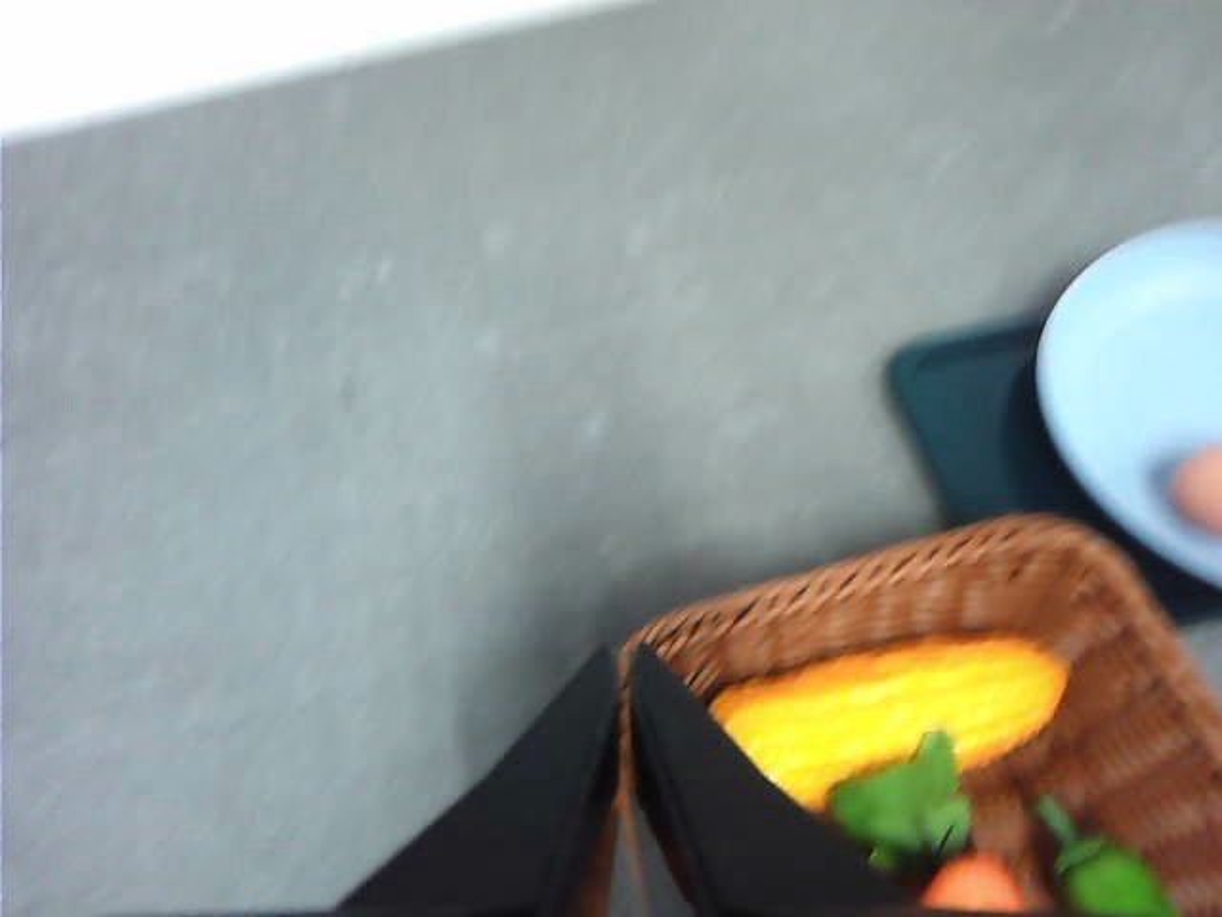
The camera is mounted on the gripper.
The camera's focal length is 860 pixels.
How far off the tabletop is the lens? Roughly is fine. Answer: approx. 366 mm
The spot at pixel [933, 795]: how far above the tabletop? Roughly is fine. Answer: approx. 52 mm
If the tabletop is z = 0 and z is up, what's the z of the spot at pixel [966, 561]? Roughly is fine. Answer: approx. 64 mm
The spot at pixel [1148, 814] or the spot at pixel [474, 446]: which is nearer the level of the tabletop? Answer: the spot at pixel [474, 446]
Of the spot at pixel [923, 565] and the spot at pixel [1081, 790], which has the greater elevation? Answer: the spot at pixel [923, 565]
